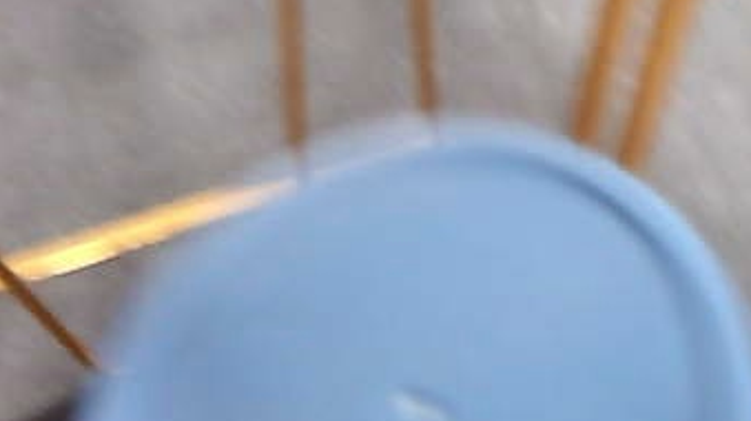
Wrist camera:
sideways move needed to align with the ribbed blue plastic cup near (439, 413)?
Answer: left by 0.6 cm
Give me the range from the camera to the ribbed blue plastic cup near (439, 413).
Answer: 8.3 cm
